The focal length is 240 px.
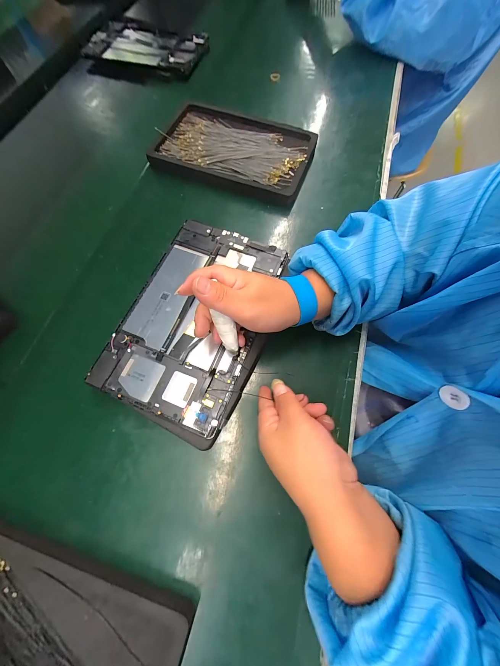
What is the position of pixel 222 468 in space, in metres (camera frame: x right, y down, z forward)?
(-0.028, 0.141, 0.255)

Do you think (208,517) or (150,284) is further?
(150,284)

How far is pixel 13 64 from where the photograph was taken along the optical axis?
2.645ft

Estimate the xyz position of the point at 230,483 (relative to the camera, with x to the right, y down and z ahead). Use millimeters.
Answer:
(-20, 154, 249)

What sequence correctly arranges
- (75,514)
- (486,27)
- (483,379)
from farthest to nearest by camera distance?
(486,27)
(75,514)
(483,379)

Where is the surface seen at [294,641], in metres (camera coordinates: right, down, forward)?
(0.038, 0.263, 0.209)

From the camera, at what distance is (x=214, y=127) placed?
16.56 inches

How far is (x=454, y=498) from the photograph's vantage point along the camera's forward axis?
18.3 centimetres

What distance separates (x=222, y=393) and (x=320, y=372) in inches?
4.88

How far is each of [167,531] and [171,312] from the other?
222mm

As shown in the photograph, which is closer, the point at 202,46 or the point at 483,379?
the point at 483,379

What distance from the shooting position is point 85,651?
19.7 cm

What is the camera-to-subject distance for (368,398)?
29.6 cm

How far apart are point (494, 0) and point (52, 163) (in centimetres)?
109.8

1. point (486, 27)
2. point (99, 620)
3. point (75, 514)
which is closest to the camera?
point (99, 620)

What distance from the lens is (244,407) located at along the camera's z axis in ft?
0.92

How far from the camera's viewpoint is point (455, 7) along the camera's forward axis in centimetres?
44.7

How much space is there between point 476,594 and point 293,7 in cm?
109.7

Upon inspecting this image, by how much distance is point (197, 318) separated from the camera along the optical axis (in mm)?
233

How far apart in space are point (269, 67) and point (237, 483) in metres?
1.14

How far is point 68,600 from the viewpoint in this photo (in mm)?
208

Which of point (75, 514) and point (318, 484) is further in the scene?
point (75, 514)

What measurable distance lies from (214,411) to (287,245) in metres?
0.25
